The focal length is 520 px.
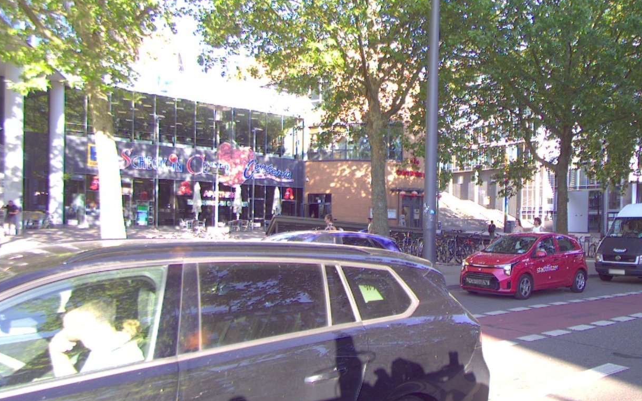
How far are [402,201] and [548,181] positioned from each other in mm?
33692

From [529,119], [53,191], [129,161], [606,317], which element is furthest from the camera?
[129,161]

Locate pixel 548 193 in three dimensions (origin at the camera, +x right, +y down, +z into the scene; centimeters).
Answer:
(3119, -103, 6864)

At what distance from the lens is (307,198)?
154 feet

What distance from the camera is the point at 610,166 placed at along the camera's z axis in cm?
3246

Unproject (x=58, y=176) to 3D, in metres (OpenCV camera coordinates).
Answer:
(-17.04, -1.48, 36.56)

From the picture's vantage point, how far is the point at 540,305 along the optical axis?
386 inches

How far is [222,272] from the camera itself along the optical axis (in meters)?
2.52

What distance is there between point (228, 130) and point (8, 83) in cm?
3431

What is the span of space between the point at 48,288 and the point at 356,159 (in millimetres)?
43361

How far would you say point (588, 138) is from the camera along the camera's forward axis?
32.9 meters

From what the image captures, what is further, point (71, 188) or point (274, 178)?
point (274, 178)

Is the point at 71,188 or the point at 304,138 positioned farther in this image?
the point at 304,138

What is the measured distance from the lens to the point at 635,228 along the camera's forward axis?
1588cm

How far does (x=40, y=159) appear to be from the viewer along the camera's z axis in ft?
122

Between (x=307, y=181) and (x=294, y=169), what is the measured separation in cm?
152

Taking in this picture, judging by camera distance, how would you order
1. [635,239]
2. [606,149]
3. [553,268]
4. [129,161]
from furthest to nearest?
[129,161] → [606,149] → [635,239] → [553,268]

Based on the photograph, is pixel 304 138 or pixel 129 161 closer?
pixel 129 161

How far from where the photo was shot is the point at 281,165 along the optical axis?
46.1 m

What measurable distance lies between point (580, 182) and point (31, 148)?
6234cm

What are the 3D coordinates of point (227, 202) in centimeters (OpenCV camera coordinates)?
(-743, 23, 4356)

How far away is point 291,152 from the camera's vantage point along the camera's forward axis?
48660 mm

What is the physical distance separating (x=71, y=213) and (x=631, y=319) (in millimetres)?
37007
